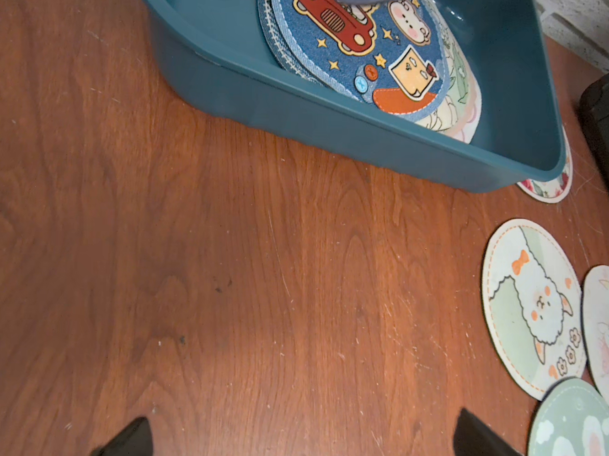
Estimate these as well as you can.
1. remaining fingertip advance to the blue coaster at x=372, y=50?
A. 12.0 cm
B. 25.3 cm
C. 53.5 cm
B. 25.3 cm
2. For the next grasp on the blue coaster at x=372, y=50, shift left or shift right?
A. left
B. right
B. right
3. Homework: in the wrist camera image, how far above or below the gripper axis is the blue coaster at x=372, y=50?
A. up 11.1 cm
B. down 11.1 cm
A. up 11.1 cm
